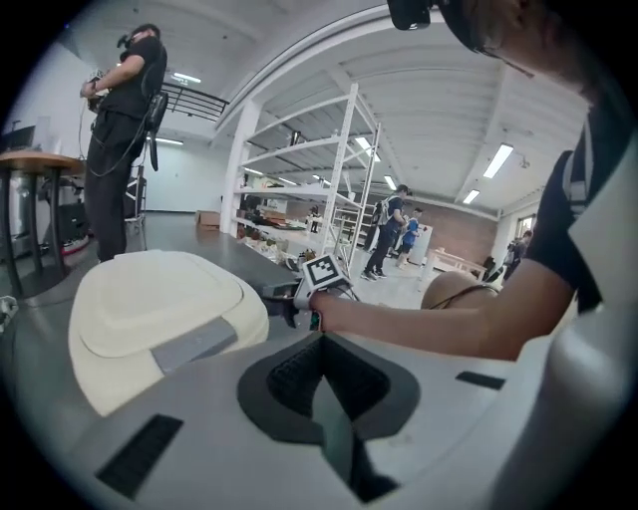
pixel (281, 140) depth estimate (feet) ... 6.0
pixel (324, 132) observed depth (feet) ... 4.9
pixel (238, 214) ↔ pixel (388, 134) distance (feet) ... 10.8
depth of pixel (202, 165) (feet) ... 12.3
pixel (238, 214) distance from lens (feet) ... 7.0
